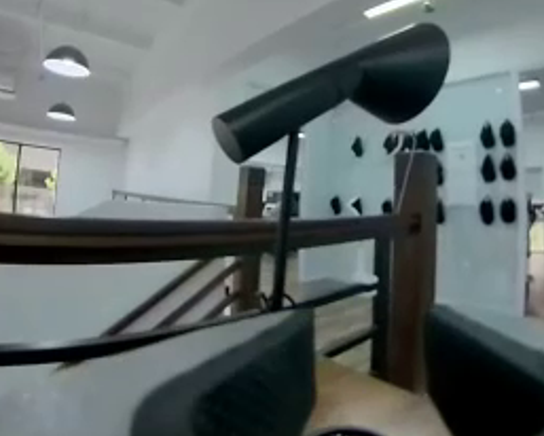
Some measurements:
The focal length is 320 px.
### what's the real distance point <454, 106> to point <195, 37>
[1] 2.3 feet [2] 10.3 feet [3] 4.8 feet [4] 1.1 feet
2

### Please tell me the depth of point <81, 261> as seen from the camera.
[1] 2.0 feet [2] 11.5 feet [3] 3.5 feet [4] 6.4 feet
1

### Which has the lower depth value, point <195, 37> or point <244, 208>?
[1] point <244, 208> [2] point <195, 37>
1

### So how far away from us is point <449, 22> in this picture?
[1] 15.9 feet [2] 9.4 feet
2

### Range to point <454, 106>?
[1] 62.5 feet [2] 10.0 feet [3] 18.4 feet [4] 33.9 feet
2

### For this image, determine the depth of point <168, 26>.
[1] 51.1 feet [2] 8.0 feet [3] 14.8 feet [4] 27.5 feet
3

